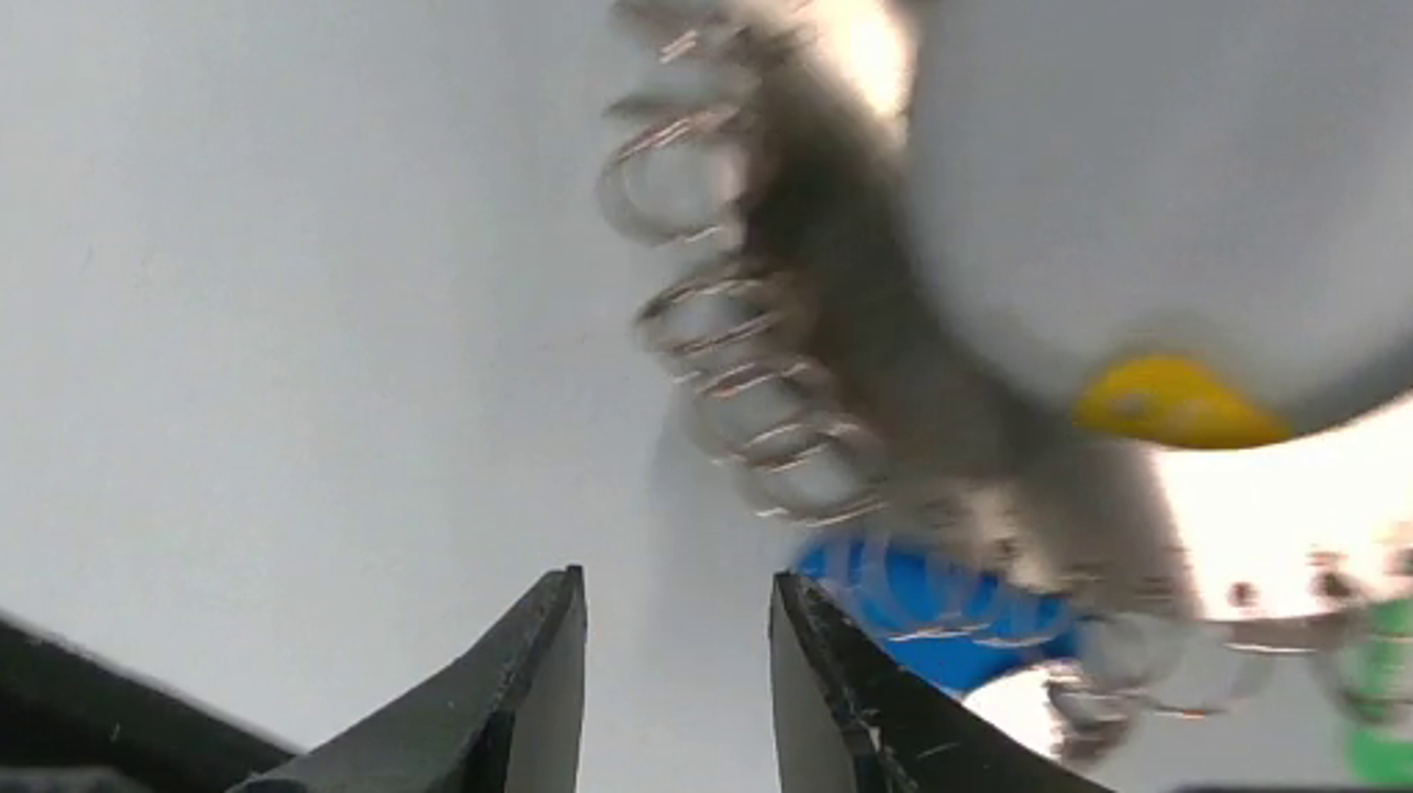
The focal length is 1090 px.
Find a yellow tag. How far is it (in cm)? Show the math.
Pixel: (1162, 397)
Edge pixels: (1093, 384), (1280, 422)
Apparent size = √((1280 - 1093)² + (422 - 384)²) = 191 px
Physical size ≈ 2.7 cm
Depth = focal length · physical size / apparent size = 1090 · 2.7 / 191 = 15.4 cm
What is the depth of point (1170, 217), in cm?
15.1
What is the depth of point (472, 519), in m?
0.194
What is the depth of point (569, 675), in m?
0.130
